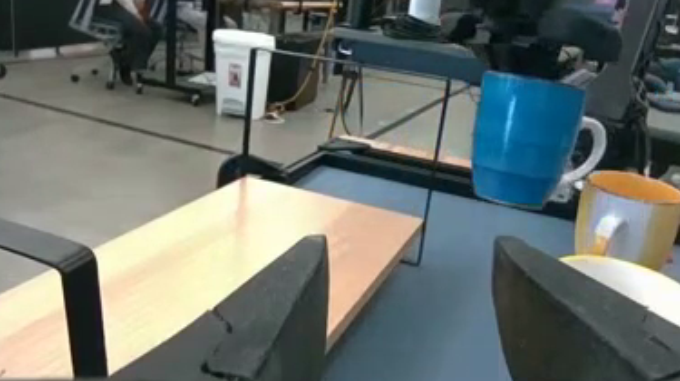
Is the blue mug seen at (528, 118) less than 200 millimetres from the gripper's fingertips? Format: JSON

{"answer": false}

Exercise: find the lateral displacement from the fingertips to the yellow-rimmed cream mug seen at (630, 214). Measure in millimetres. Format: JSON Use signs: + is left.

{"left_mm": -210}

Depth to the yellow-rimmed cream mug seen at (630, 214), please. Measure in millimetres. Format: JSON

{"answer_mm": 479}

